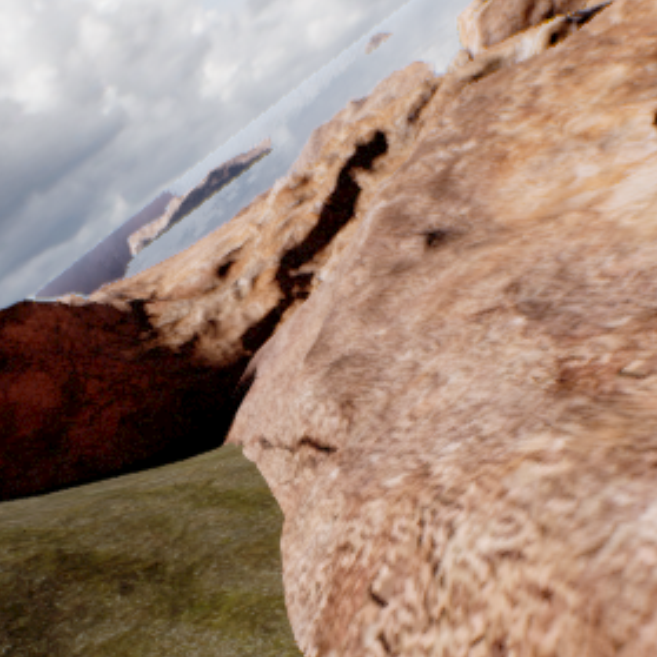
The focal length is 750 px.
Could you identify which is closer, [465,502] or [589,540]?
[589,540]

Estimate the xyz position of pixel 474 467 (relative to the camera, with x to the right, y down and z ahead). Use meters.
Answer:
(1.56, 1.55, 8.30)

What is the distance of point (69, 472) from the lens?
2521 cm

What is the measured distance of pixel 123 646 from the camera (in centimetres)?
959

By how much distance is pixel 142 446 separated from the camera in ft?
89.1

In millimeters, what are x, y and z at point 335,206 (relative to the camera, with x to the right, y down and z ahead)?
(122, -6041, 41872)

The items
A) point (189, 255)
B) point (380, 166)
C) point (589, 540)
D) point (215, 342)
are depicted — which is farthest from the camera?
point (189, 255)

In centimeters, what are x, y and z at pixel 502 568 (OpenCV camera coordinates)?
(159, 222, 686)

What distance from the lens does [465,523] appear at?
301 inches

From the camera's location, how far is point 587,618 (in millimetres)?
5842

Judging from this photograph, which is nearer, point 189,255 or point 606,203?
point 606,203

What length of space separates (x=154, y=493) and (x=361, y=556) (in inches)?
330

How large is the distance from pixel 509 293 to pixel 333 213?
28294 mm

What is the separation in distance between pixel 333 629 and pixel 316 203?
3485 cm

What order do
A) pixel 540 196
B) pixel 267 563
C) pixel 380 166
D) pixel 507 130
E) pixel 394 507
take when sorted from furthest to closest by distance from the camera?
pixel 380 166, pixel 507 130, pixel 540 196, pixel 267 563, pixel 394 507

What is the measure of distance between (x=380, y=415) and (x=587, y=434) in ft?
16.5

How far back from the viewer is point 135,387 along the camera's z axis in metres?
28.5

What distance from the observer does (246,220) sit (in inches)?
2137

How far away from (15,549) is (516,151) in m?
18.0

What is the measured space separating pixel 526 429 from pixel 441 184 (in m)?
16.7

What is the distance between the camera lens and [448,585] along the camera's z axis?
287 inches

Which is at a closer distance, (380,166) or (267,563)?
(267,563)

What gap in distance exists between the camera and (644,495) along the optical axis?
6437 mm
